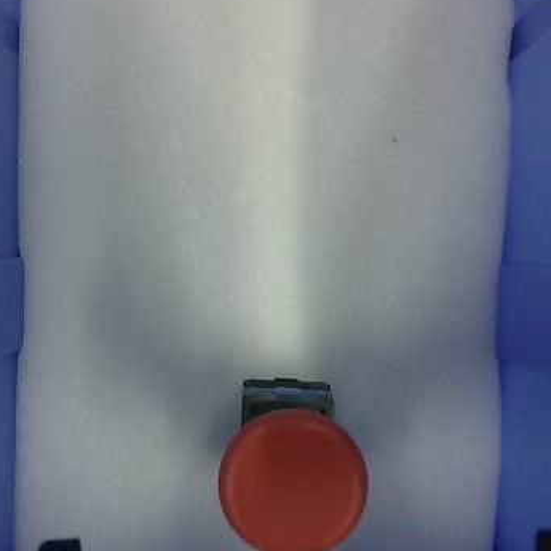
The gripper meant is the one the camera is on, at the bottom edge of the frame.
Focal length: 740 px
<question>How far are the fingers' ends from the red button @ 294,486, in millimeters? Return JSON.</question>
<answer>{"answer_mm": 27}</answer>
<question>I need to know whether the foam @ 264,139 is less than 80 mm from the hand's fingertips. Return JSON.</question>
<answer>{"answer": false}</answer>
